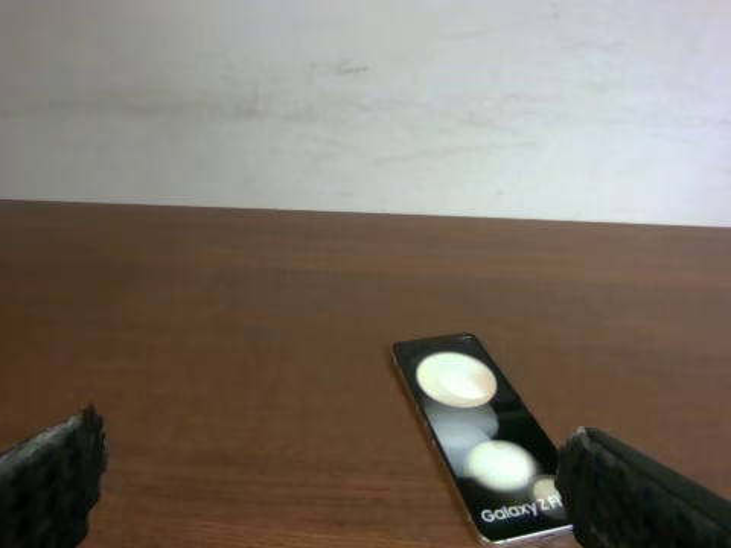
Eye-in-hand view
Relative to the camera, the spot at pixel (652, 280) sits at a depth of 19.8 inches.
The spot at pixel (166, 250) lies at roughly 20.8 inches from the camera.
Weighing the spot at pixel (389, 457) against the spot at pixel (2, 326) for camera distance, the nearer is the spot at pixel (389, 457).
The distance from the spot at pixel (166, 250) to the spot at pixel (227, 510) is 13.2 inches.
